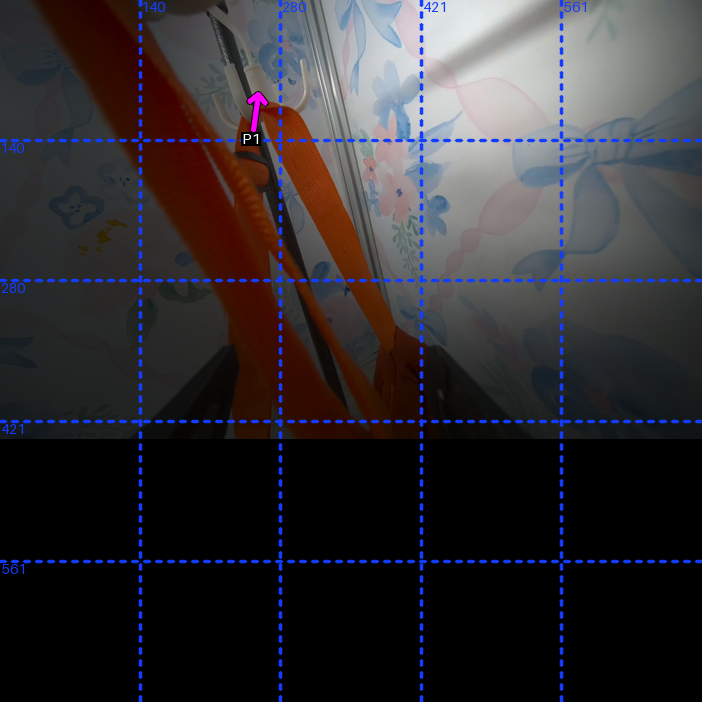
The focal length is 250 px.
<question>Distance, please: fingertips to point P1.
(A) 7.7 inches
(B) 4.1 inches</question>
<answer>A</answer>
